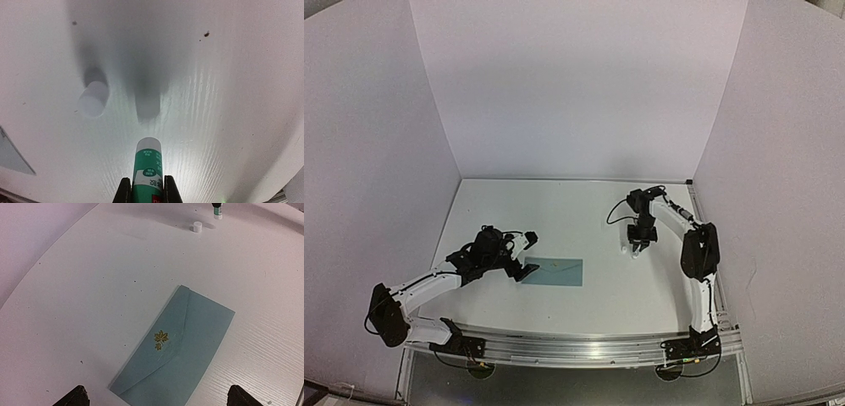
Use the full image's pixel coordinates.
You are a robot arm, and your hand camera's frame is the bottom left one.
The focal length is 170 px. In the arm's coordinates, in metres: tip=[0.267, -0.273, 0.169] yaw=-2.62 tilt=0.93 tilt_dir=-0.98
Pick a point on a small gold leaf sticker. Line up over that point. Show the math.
Small gold leaf sticker: pixel (162, 339)
Where the gripper would land: (170, 394)
Gap right in the image: about -0.013 m
Gap up in the image: about 0.088 m
Image right, in the arm's axes = (cos(yaw), sin(yaw)) = (cos(-2.62), sin(-2.62)) = (-0.867, -0.498)
Image up, in the arm's axes = (-sin(yaw), cos(yaw)) = (0.498, -0.867)
Move = gap right * image right + gap up * image up = -0.013 * (-0.867, -0.498) + 0.088 * (0.498, -0.867) = (0.055, -0.070) m
Goal = tip + move = (0.267, -0.273) + (0.055, -0.070) = (0.322, -0.343) m
Length of the move = sqrt(0.055^2 + (-0.070)^2) = 0.089 m
Lined up to begin with (within 0.02 m)? 0.089 >= 0.02, so no
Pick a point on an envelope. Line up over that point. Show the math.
Envelope: pixel (174, 353)
Where the gripper would land: (170, 394)
Gap right in the image: about 0.007 m
Gap up in the image: about 0.063 m
Image right, in the arm's axes = (cos(yaw), sin(yaw)) = (cos(-2.62), sin(-2.62)) = (-0.867, -0.498)
Image up, in the arm's axes = (-sin(yaw), cos(yaw)) = (0.498, -0.867)
Move = gap right * image right + gap up * image up = 0.007 * (-0.867, -0.498) + 0.063 * (0.498, -0.867) = (0.025, -0.058) m
Goal = tip + move = (0.267, -0.273) + (0.025, -0.058) = (0.292, -0.331) m
Length of the move = sqrt(0.025^2 + (-0.058)^2) = 0.063 m
Lined up to begin with (within 0.02 m)? 0.063 >= 0.02, so no
